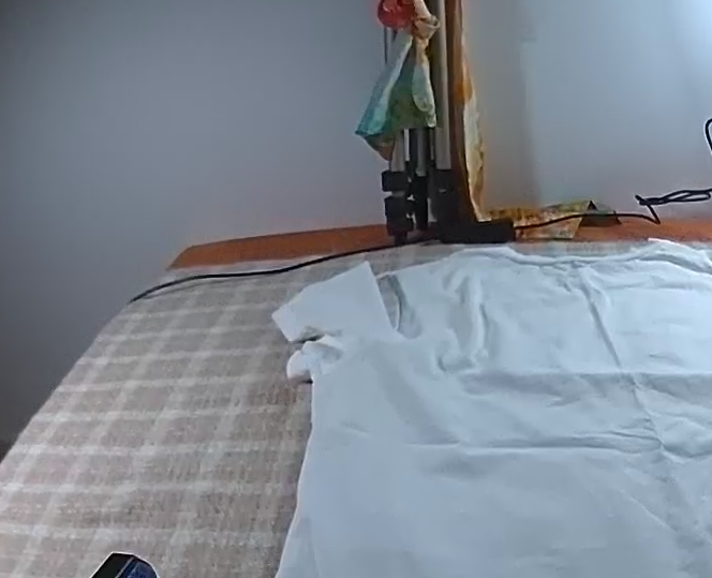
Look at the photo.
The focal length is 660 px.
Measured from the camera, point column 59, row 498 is 38.5 centimetres away.
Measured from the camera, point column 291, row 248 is 71.1 centimetres away.
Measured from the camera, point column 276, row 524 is 34.0 centimetres away.
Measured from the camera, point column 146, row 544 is 33.9 centimetres away.
